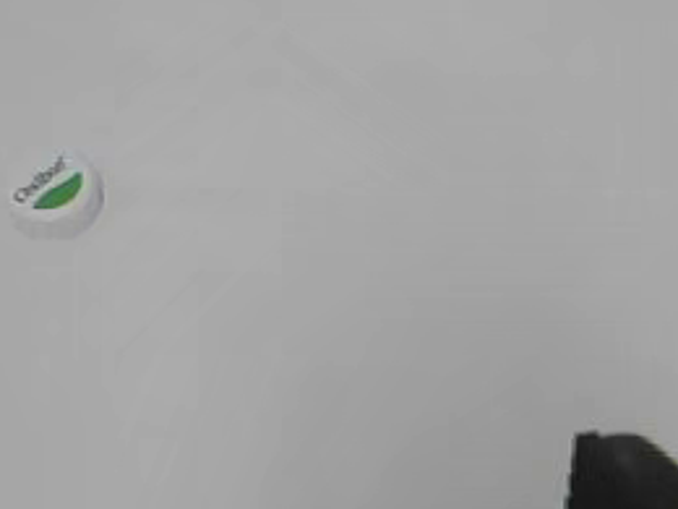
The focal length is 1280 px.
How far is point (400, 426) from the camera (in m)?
0.381
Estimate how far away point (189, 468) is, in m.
0.374
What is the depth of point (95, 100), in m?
0.463
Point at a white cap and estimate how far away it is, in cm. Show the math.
Location: (53, 184)
Opposite edges: (9, 193), (103, 193)
Span in pixels = 103 - 9 = 94 px
Real span ~ 3.1 cm
Depth = focal length * real span / span in pixels = 1280 * 3.1 / 94 = 42.2 cm
